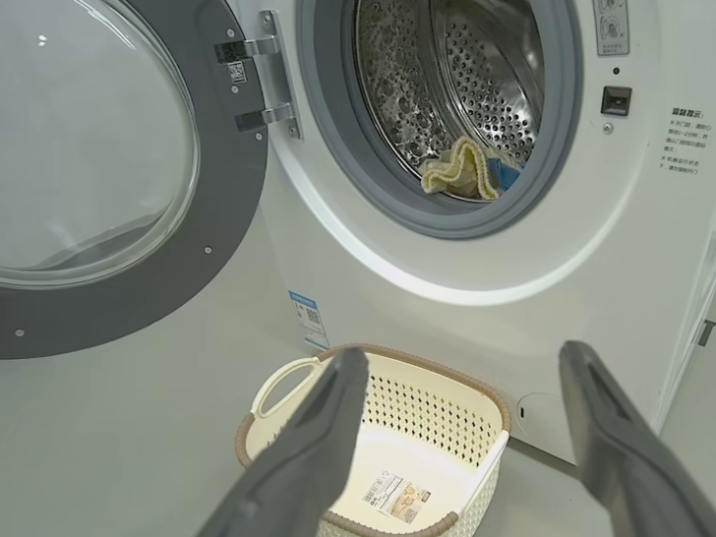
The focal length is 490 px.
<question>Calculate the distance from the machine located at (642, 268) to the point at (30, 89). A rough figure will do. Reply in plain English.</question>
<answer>It comes to 546 millimeters.</answer>
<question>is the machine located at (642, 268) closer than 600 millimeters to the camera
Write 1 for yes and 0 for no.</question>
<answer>1</answer>
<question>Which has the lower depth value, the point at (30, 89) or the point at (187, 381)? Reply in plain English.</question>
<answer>The nearer one is the point at (30, 89).</answer>
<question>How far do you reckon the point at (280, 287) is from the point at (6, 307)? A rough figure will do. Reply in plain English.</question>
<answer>~630 millimeters</answer>
